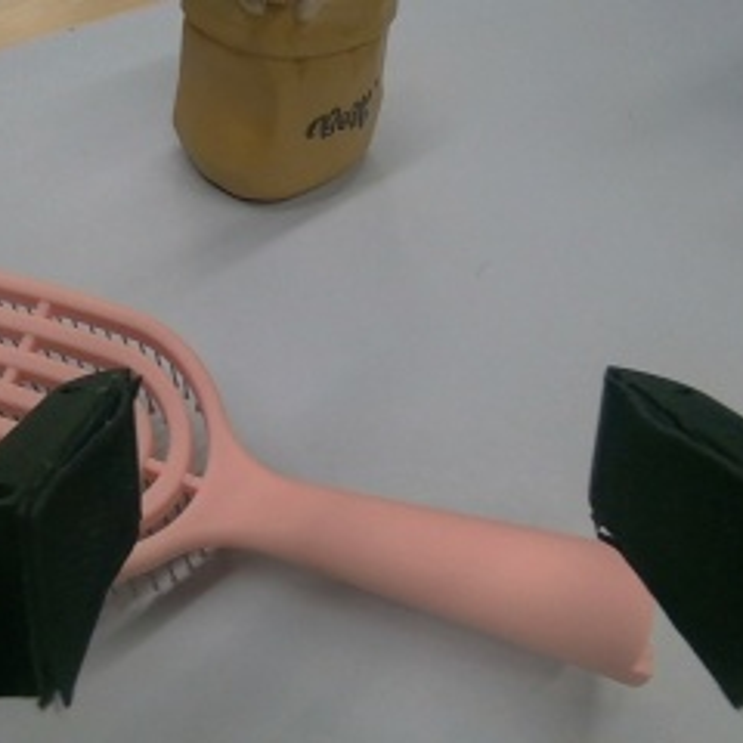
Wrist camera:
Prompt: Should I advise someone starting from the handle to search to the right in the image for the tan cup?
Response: No.

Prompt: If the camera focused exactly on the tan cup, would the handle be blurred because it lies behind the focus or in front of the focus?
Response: In front of the focus.

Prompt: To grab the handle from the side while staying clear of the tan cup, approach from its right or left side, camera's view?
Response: Right.

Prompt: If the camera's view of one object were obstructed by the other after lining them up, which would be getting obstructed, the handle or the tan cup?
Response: The tan cup.

